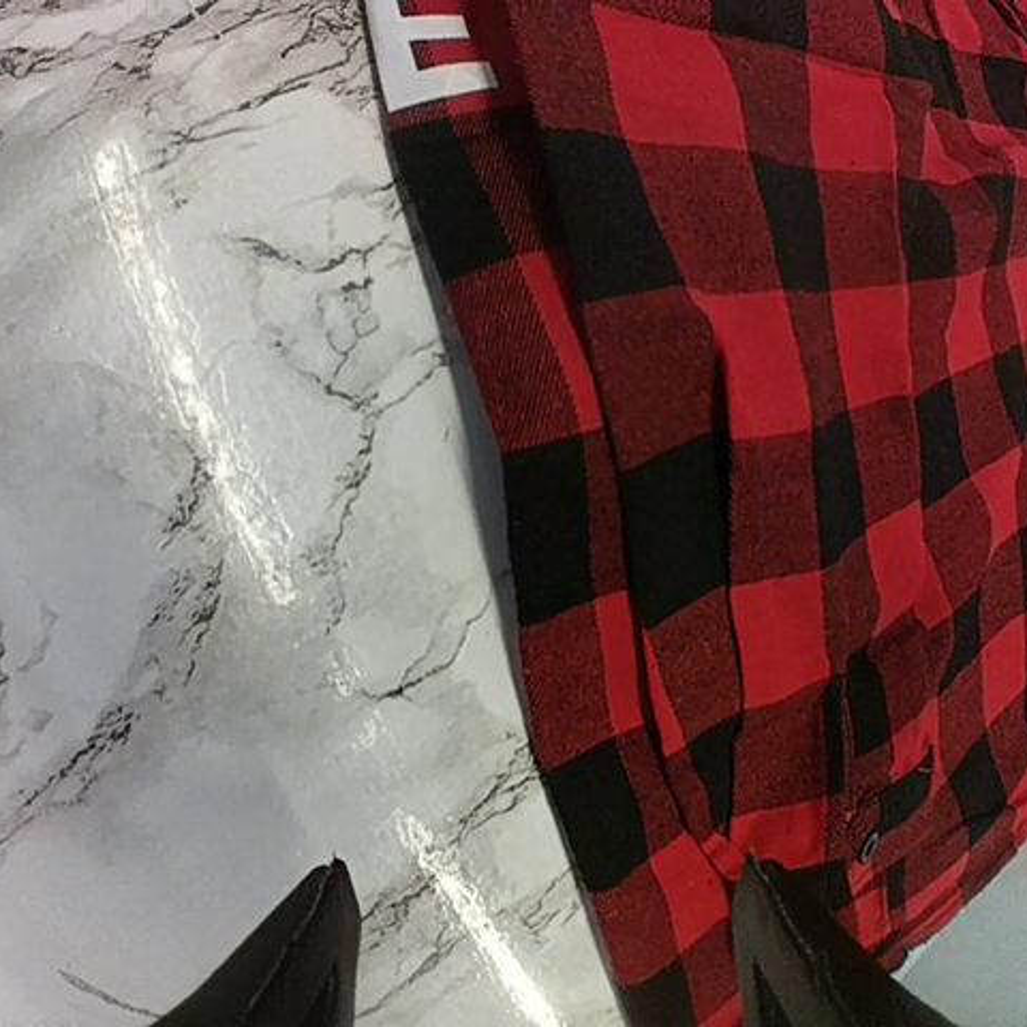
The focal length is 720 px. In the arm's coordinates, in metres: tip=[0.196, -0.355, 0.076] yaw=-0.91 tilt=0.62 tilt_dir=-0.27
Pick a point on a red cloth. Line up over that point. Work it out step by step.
Red cloth: at (747, 240)
Spot straight below the gripper: (395, 755)
Error right in the image ≈ 0.082 m
Error up in the image ≈ 0.116 m
Image right, in the arm's axes = (cos(yaw), sin(yaw)) = (cos(-0.91), sin(-0.91)) = (0.614, -0.790)
Image up, in the arm's axes = (-sin(yaw), cos(yaw)) = (0.790, 0.614)
Move = error right · image right + error up · image up = 0.082 · (0.614, -0.790) + 0.116 · (0.790, 0.614) = (0.142, 0.006) m
New position = tip + move = (0.196, -0.355) + (0.142, 0.006) = (0.338, -0.349) m
Distance to move = √(0.142² + 0.006²) = 0.142 m
Lined up to begin with (within 0.02 m)? 0.142 ≥ 0.02, so no
